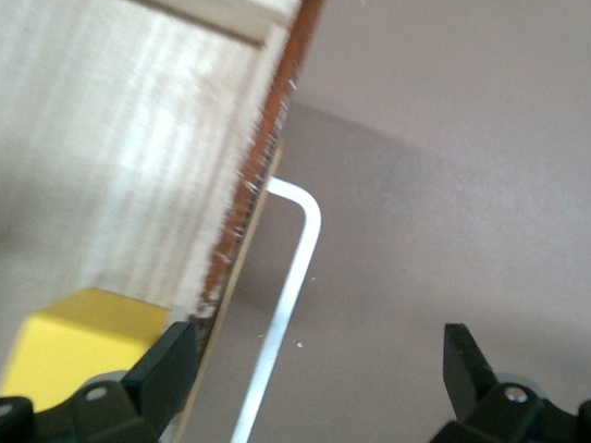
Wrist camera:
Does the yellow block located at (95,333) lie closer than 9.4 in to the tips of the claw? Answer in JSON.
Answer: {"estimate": true}
